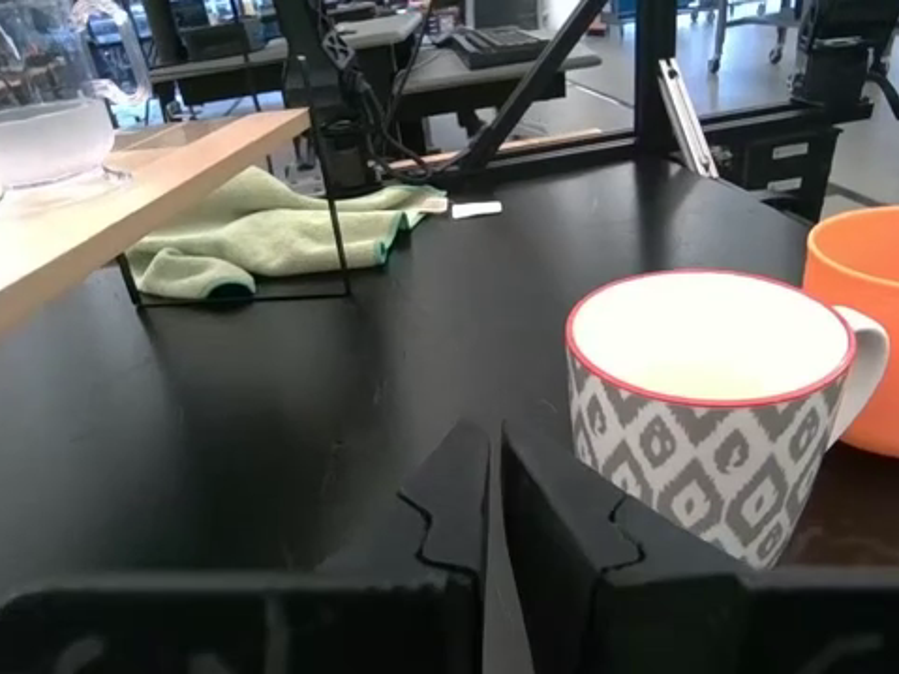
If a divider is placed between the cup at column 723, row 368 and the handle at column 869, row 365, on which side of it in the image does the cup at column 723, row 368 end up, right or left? left
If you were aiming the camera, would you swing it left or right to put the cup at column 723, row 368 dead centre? right
